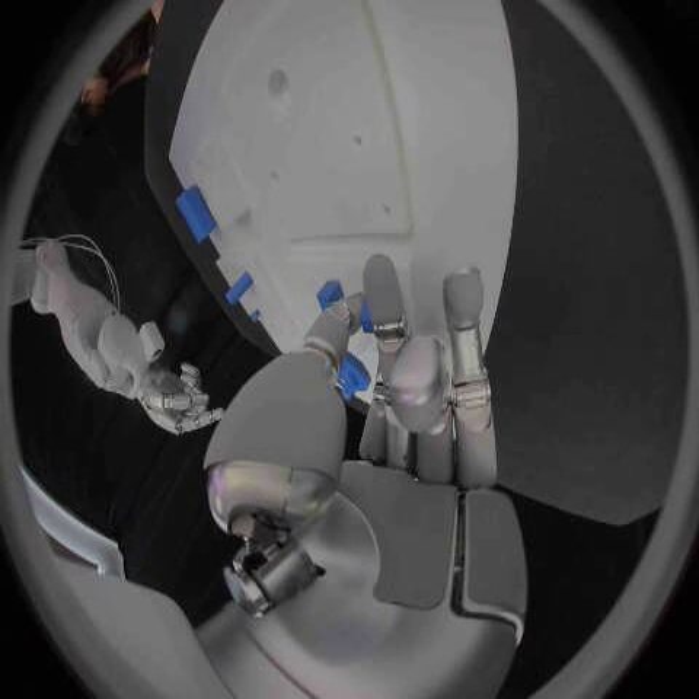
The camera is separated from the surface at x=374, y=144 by 7.2 cm.
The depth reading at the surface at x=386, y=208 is 9.0 cm.
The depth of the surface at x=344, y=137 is 7.5 cm.
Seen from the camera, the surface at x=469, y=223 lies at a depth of 7.8 cm.
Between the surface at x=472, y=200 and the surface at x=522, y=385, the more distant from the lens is the surface at x=522, y=385.
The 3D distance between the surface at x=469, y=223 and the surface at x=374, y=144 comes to 5.3 cm.
